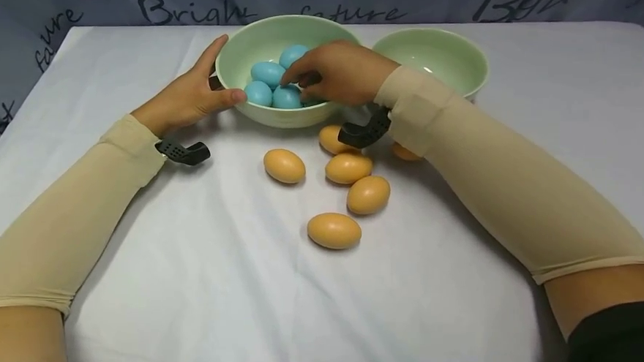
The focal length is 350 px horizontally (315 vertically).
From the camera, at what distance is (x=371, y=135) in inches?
15.25

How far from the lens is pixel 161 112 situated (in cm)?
39.8

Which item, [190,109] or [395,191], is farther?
[395,191]

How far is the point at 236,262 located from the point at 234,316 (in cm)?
6.0

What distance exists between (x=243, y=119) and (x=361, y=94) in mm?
200

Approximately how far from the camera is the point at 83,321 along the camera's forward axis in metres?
0.35

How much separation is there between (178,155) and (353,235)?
234mm

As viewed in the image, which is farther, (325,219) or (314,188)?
(314,188)

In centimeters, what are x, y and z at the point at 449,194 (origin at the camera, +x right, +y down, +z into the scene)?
(15.2, 1.7, 45.5)

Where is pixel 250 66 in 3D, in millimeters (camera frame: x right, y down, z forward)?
(-107, -192, 501)

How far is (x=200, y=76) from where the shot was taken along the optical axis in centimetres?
42.4

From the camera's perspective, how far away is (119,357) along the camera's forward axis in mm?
339

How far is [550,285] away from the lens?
374mm

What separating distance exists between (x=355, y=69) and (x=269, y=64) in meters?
0.20

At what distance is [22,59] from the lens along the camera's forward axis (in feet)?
1.55

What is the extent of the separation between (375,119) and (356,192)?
9.6cm

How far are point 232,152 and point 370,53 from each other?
0.22m

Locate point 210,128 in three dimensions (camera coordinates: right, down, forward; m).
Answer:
(-0.162, -0.084, 0.483)

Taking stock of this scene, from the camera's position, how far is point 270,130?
488mm

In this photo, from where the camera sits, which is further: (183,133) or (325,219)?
(183,133)

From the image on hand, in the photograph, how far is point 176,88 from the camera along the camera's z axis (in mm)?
412
